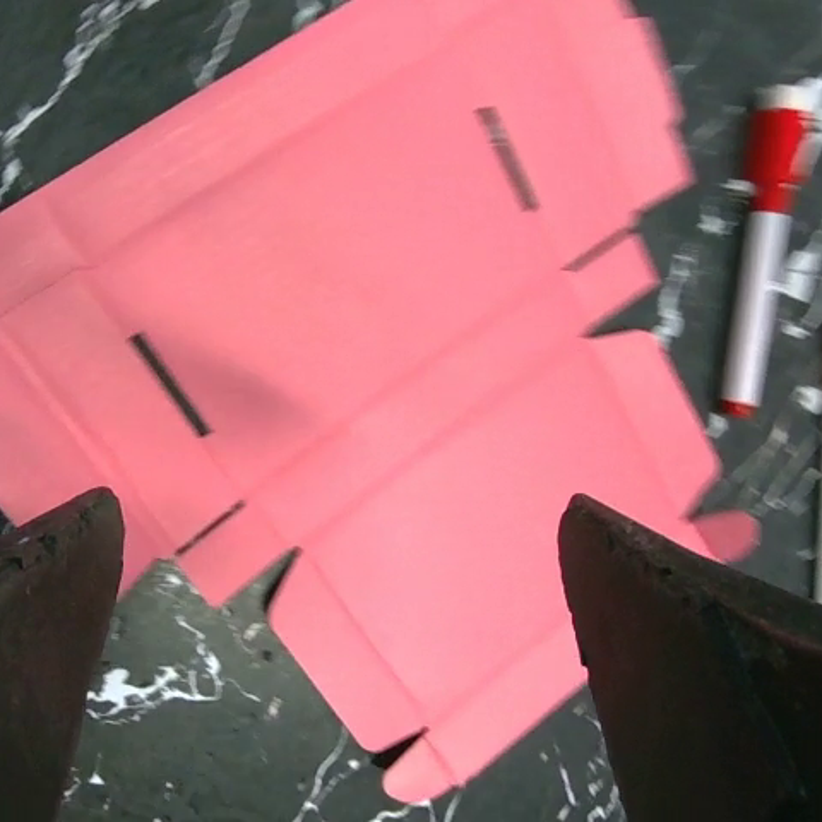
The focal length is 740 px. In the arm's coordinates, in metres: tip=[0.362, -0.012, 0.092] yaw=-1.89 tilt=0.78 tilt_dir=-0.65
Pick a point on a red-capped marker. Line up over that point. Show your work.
Red-capped marker: at (778, 120)
Spot straight below the gripper: (263, 442)
Gap right in the image ≈ 0.174 m
Gap up in the image ≈ 0.103 m
Image right, in the arm's axes = (cos(yaw), sin(yaw)) = (cos(-1.89), sin(-1.89)) = (-0.314, -0.949)
Image up, in the arm's axes = (-sin(yaw), cos(yaw)) = (0.949, -0.314)
Move = gap right · image right + gap up · image up = 0.174 · (-0.314, -0.949) + 0.103 · (0.949, -0.314) = (0.043, -0.197) m
Goal = tip + move = (0.362, -0.012) + (0.043, -0.197) = (0.405, -0.209) m
Distance to move = √(0.043² + (-0.197)²) = 0.202 m
Lined up before the move (within 0.02 m)? 0.202 ≥ 0.02, so no
